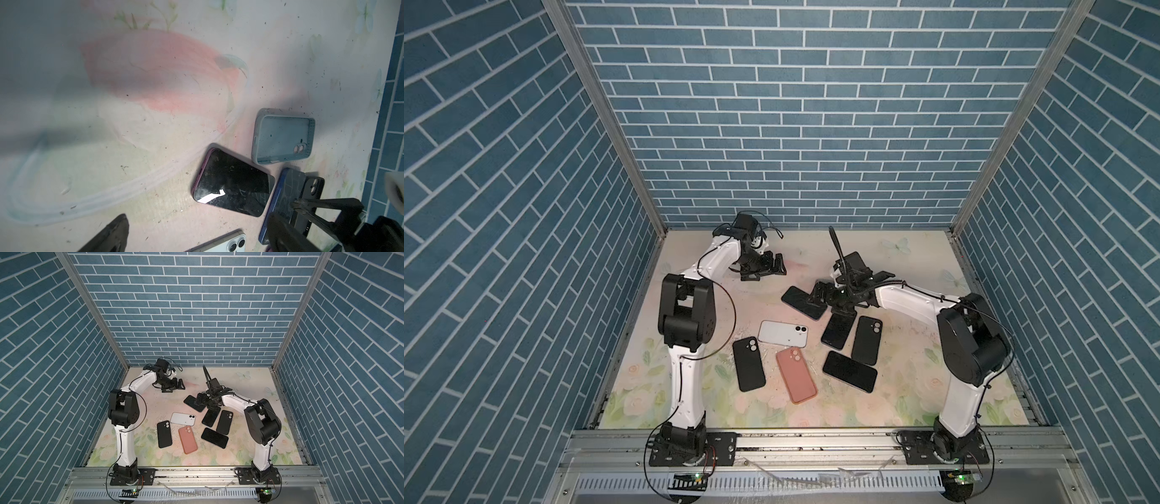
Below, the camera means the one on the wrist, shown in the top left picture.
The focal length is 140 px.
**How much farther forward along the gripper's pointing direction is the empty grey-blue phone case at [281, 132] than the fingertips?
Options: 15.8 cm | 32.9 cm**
15.8 cm

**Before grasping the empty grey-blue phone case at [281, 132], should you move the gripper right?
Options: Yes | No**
Yes

